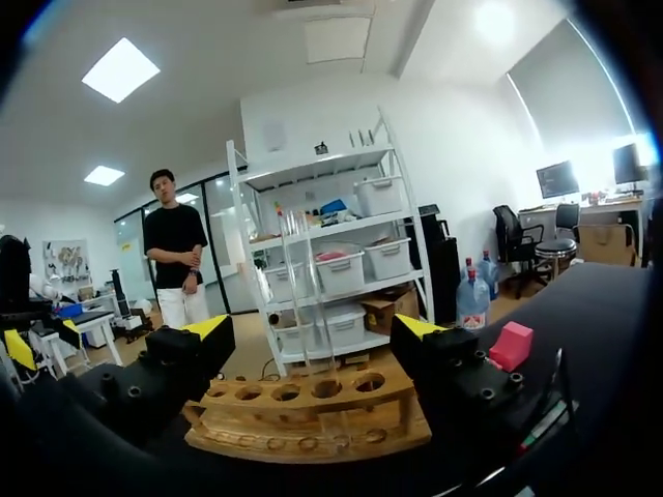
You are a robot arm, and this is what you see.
- pixel of the rack: 310,413
